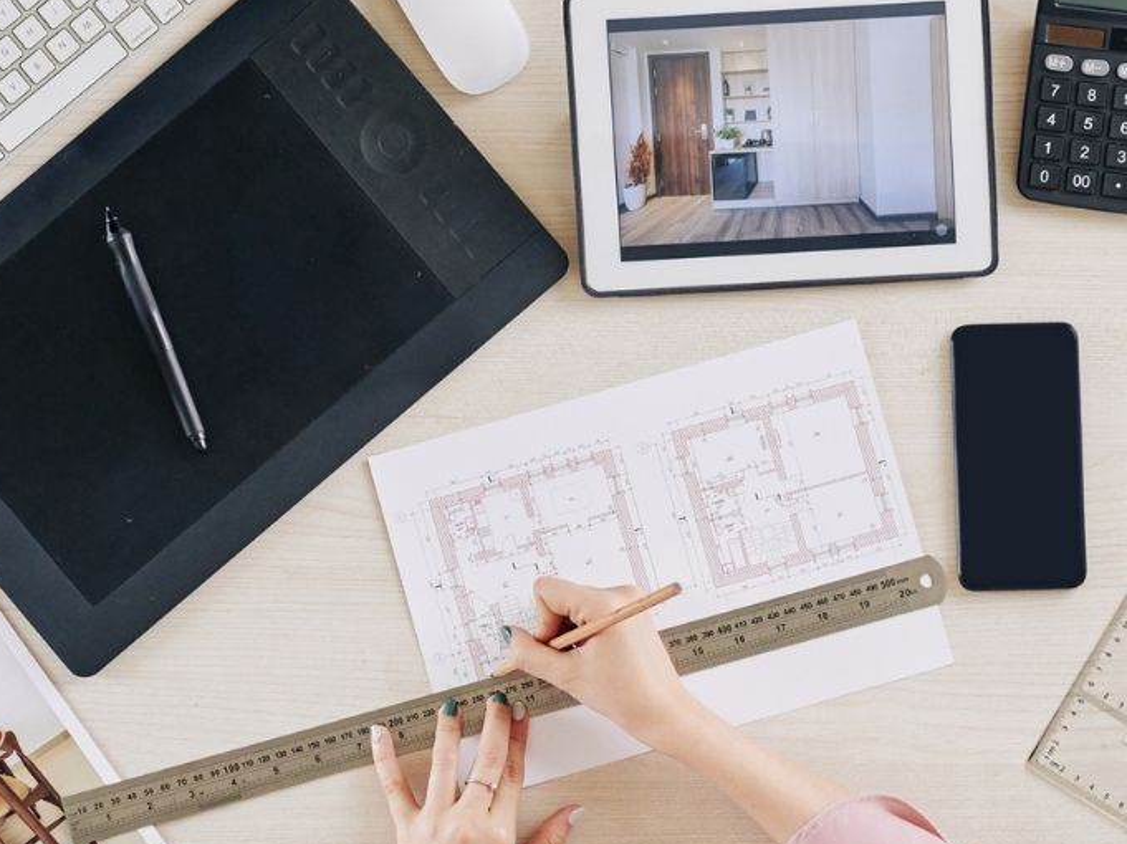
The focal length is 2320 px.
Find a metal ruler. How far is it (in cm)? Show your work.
Location: (522, 689)
Opposite edges: (71, 821), (939, 576)
Size in the image = √((939 - 71)² + (821 - 576)²) = 902 px
Physical size ≈ 51.9 cm
Depth = focal length · physical size / size in the image = 2320 · 51.9 / 902 = 133.5 cm
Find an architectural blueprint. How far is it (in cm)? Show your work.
Location: (667, 517)
Opposite edges: (394, 551), (901, 497)
Size in the image = √((901 - 394)² + (551 - 497)²) = 510 px
Physical size ≈ 29.5 cm
Depth = focal length · physical size / size in the image = 2320 · 29.5 / 510 = 134.2 cm
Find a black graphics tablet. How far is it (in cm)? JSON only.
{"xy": [245, 288], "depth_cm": 133.8}
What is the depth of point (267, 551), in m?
1.338
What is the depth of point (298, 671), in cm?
134.0
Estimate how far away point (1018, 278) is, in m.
1.346
